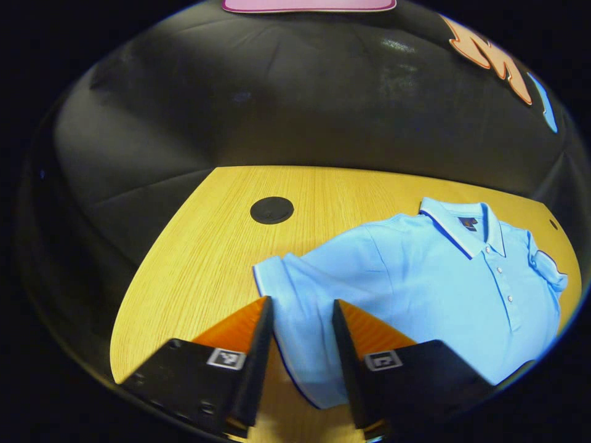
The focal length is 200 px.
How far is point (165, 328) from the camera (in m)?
0.126
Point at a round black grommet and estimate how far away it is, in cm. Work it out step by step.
Location: (271, 210)
Edges: (250, 213), (293, 208)
Size in the image = √((293 - 250)² + (213 - 208)²) = 43 px
Physical size ≈ 5.6 cm
Distance from the camera = focal length · physical size / size in the image = 200 · 5.6 / 43 = 26.0 cm
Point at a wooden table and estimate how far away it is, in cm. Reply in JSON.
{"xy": [201, 246], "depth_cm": 20.3}
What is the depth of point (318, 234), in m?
0.218
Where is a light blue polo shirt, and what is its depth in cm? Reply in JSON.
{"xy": [435, 289], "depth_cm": 15.4}
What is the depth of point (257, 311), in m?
0.124
